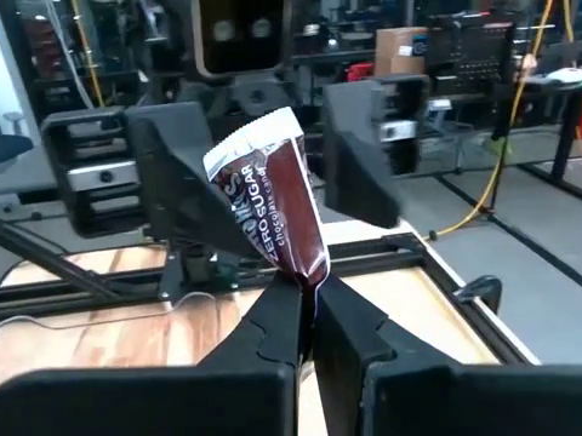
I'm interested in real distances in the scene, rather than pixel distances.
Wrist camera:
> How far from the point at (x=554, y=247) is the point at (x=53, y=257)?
about 2.439 m
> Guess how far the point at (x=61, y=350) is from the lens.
about 0.524 m
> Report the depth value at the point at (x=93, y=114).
about 0.155 m
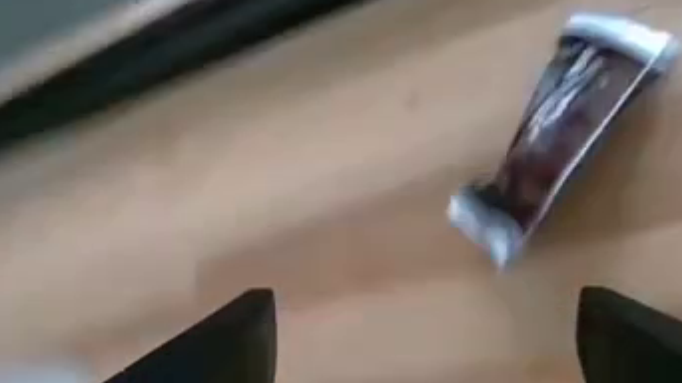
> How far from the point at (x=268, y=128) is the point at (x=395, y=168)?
about 0.053 m
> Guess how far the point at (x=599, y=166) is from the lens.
about 0.177 m
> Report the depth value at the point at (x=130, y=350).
about 0.252 m
